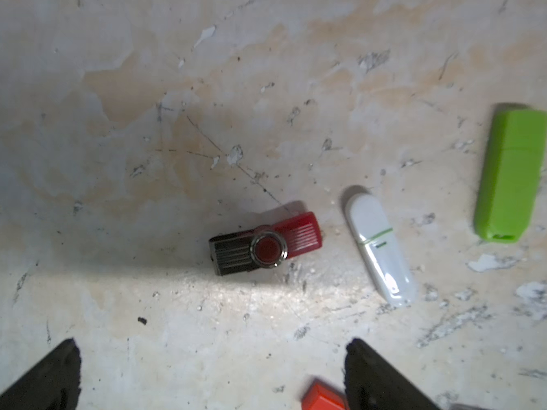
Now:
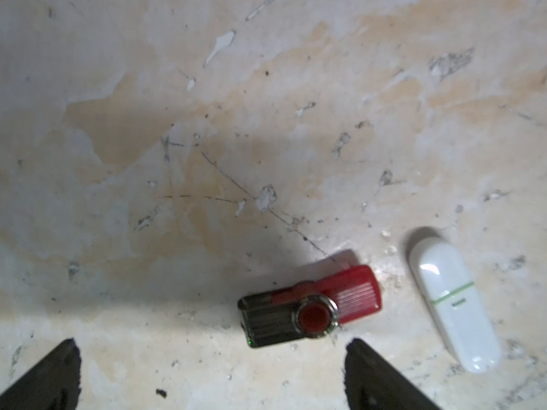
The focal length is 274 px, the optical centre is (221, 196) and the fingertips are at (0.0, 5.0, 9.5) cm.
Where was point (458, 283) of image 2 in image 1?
[381, 228]
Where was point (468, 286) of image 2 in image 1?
[388, 231]
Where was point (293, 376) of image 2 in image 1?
[253, 308]
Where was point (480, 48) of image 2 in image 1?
[394, 50]
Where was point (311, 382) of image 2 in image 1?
[267, 315]
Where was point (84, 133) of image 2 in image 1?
[96, 95]
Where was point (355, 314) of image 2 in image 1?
[301, 251]
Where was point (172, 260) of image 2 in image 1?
[159, 203]
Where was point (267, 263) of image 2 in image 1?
[234, 209]
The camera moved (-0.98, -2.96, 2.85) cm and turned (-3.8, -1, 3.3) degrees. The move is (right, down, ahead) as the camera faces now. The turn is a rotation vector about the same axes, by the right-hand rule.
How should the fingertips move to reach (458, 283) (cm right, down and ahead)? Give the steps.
In image 1: (381, 228)
Lens distortion: small
Corrected for the turn = (381, 228) rotated by (3.8, 1, -3.3) degrees = (388, 201)
Parallax in y = 201 − 283 = -82 px
Pixels from centre = 201 − 196 = 5 px
Depth = (focal length × move down − pixels from centre × move ahead) / parallax = (274 × (-2.96) − 5 × 2.85) / (-82) = (-811.04 − 14.25) / (-82) = -825.29 / (-82) = 10.1 cm
Right of the camera ≈ 8.8 cm
Down from the camera ≈ 3.0 cm
Offset = (right, down, depth) − fingertips = (8.8, 3.0, 10.1) − (0.0, 5.0, 9.5) = (8.8, -2.0, 0.6) cm
Between the fingers? no
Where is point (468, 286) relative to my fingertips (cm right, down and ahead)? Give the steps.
In image 1: (388, 231)
Lens distortion: small
Corrected for the turn = (388, 231) rotated by (3.8, 1, -3.3) degrees = (395, 203)
Parallax in y = 203 − 286 = -83 px
Pixels from centre = 203 − 196 = 7 px
Depth = (focal length × move down − pixels from centre × move ahead) / parallax = (274 × (-2.96) − 7 × 2.85) / (-83) = (-811.04 − 19.95) / (-83) = -830.99 / (-83) = 10.0 cm
Right of the camera ≈ 9.1 cm
Down from the camera ≈ 3.1 cm
Offset = (right, down, depth) − fingertips = (9.1, 3.1, 10.0) − (0.0, 5.0, 9.5) = (9.1, -1.9, 0.5) cm
Between the fingers? no
